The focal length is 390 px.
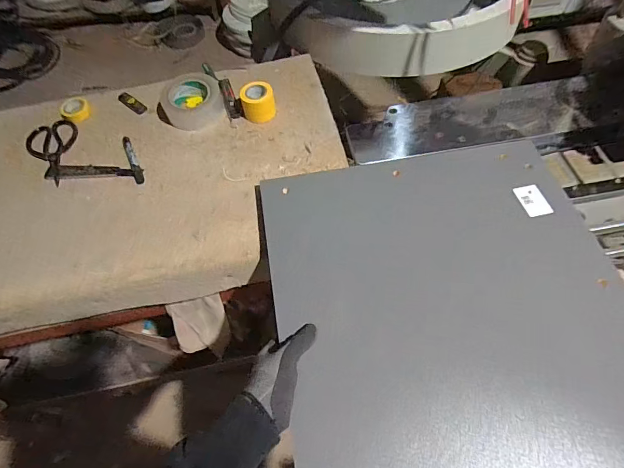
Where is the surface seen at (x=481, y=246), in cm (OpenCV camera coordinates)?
(28.0, 2.0, 64.4)

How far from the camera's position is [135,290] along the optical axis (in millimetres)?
656

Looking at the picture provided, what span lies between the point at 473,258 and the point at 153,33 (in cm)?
239.5

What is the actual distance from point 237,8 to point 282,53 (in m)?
1.340

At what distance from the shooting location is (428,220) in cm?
67.5

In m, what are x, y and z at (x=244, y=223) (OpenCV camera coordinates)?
(-0.117, -0.018, 0.669)

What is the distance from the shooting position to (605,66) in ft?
2.482

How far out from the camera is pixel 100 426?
135.4 cm

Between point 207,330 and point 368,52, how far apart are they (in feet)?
2.606

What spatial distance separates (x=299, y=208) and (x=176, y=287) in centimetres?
24.4

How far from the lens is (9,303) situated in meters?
0.627

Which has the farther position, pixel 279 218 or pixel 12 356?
pixel 12 356

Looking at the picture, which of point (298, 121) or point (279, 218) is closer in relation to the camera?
point (279, 218)

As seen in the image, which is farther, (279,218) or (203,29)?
(203,29)

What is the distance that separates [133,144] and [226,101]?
207 mm

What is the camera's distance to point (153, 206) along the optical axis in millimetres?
691

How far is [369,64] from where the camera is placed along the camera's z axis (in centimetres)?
103.1

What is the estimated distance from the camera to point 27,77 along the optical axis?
2188 millimetres

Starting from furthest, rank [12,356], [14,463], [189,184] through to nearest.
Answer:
[14,463]
[12,356]
[189,184]

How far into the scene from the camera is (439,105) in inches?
30.04

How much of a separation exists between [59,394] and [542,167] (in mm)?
1534

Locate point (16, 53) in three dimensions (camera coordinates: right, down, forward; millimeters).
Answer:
(-1643, -1004, 2152)

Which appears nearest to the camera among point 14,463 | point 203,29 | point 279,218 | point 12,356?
point 279,218
